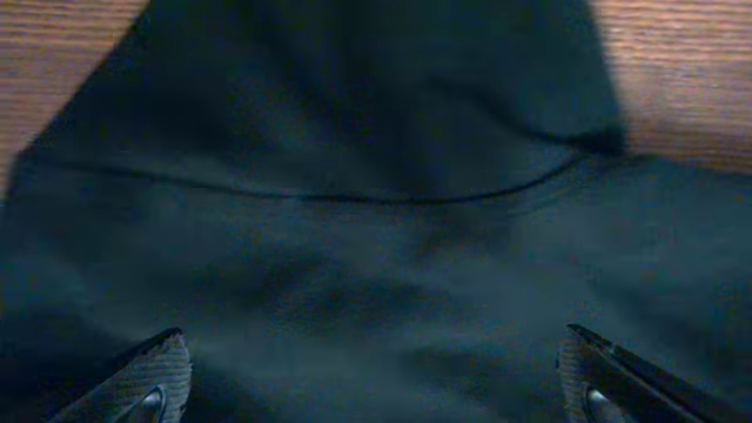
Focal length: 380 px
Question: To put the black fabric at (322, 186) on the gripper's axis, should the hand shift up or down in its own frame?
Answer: Up.

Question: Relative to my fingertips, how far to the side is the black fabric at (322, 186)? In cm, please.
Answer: Left: 1.8 cm.

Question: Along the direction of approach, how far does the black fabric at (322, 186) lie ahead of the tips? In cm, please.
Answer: 5.5 cm.

